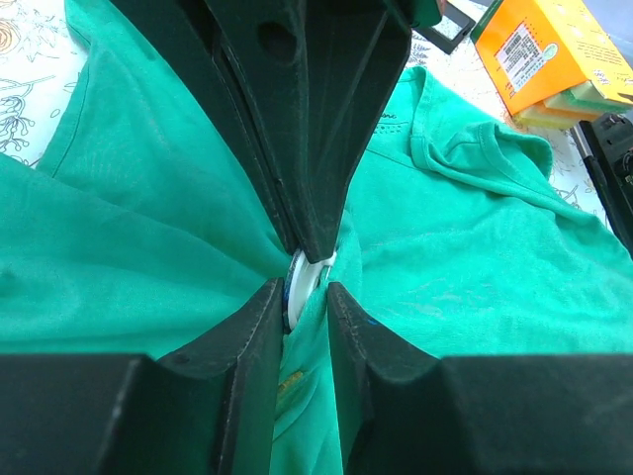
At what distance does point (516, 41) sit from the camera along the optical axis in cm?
34.5

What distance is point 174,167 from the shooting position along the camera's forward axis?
0.664ft

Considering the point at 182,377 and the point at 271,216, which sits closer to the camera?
the point at 182,377

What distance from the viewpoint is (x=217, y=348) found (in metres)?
0.081

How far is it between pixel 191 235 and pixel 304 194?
8.7cm

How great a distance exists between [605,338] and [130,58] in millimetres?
340

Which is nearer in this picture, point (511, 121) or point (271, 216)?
point (271, 216)

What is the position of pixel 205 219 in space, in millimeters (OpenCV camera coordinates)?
(-51, -11, 191)

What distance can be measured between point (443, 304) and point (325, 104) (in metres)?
0.153

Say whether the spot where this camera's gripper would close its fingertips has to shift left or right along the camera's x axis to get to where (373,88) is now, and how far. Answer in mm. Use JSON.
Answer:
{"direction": "right", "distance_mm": 23}

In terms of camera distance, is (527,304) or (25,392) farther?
(527,304)

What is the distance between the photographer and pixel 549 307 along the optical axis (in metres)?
0.240

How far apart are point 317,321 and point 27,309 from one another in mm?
110

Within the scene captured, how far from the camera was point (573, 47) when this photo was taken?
0.989ft

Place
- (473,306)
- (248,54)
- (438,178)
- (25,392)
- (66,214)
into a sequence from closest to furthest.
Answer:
(25,392) → (248,54) → (66,214) → (473,306) → (438,178)

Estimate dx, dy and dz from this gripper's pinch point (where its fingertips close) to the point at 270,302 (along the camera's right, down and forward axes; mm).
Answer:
(-10, 0, -34)

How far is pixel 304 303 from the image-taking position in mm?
140

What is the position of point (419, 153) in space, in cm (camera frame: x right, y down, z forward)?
(7.8, -6.2, 27.3)

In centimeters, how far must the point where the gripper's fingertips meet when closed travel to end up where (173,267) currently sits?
6.2

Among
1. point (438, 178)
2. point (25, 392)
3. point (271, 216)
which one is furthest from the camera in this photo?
point (438, 178)

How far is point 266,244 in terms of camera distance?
7.32 inches

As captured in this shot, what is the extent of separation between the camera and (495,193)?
0.282 meters

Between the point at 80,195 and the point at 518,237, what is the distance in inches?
10.17

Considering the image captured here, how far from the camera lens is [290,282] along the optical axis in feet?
0.433

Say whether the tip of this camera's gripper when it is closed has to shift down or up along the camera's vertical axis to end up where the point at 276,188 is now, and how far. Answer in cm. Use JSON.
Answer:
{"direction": "up", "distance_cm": 3.4}

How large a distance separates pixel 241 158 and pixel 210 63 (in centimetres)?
2.8

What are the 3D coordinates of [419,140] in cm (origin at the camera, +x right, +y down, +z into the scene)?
(8.0, -7.3, 27.9)
